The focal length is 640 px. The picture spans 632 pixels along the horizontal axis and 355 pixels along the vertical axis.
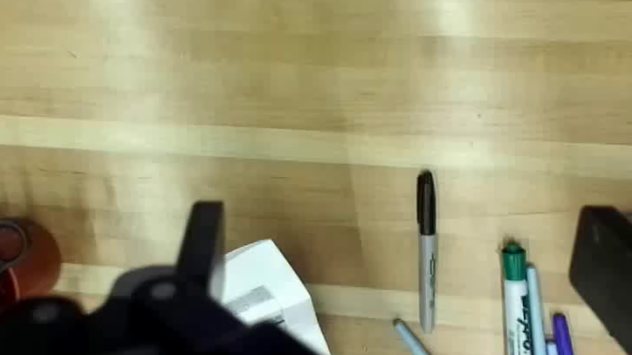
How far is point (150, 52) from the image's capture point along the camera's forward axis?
52.6 cm

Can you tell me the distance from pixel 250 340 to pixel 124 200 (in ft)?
1.584

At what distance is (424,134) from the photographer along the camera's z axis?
0.521 metres

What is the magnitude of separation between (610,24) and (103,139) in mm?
418

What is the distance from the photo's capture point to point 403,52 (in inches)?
20.14

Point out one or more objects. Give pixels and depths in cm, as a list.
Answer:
- red mug (43, 262): 53.9 cm
- black-capped marker (429, 242): 52.9 cm

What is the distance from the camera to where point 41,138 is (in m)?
0.547

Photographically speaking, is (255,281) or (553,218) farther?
(553,218)

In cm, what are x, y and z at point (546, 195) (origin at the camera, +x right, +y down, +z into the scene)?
(18.4, 1.4, 52.2)

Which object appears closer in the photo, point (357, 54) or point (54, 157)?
point (357, 54)

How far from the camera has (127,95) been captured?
534 millimetres

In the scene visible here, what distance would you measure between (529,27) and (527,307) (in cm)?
22.2

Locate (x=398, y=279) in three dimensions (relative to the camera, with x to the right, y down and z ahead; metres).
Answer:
(0.069, 0.086, 0.544)

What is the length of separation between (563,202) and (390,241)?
0.460 ft

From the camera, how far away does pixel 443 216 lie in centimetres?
53.2

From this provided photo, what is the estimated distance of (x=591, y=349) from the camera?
540 millimetres

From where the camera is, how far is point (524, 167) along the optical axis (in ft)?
1.704
